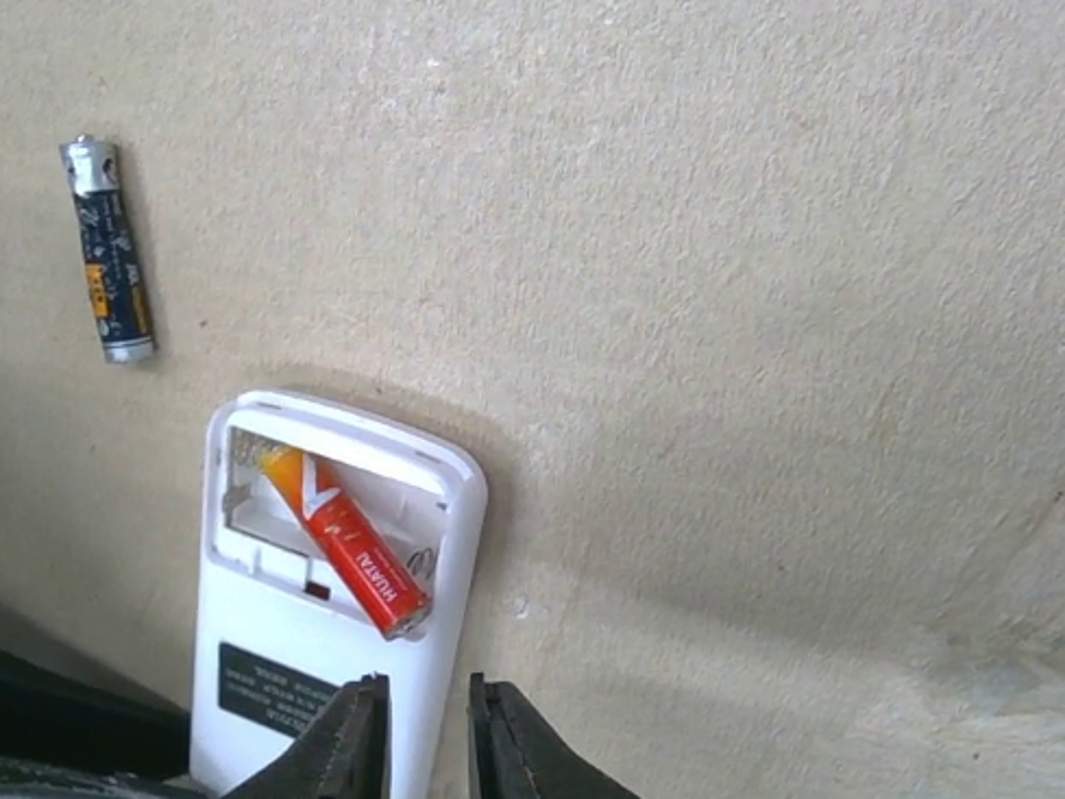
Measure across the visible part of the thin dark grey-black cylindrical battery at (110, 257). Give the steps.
Real size ≈ 4.2 cm
Edges: (86, 135), (131, 361)
Size in the image = √((131 - 86)² + (361 - 135)²) = 230 px
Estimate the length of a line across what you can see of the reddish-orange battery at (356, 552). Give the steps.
Real size ≈ 4.2 cm
Edges: (275, 446), (413, 626)
Size in the image = √((413 - 275)² + (626 - 446)²) = 227 px
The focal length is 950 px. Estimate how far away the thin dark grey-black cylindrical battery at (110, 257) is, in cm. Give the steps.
Distance = focal length × real size / size in the image = 950 × 4.2 / 230 = 17.3 cm
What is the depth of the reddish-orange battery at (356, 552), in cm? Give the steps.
Distance = focal length × real size / size in the image = 950 × 4.2 / 227 = 17.6 cm
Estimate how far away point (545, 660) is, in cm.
18.5
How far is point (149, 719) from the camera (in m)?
0.219
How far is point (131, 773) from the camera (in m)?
0.222
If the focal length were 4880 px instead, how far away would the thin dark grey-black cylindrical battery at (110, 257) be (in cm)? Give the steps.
Distance = focal length × real size / size in the image = 4880 × 4.2 / 230 = 89.1 cm
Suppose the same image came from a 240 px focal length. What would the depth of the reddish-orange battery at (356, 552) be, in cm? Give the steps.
Distance = focal length × real size / size in the image = 240 × 4.2 / 227 = 4.4 cm
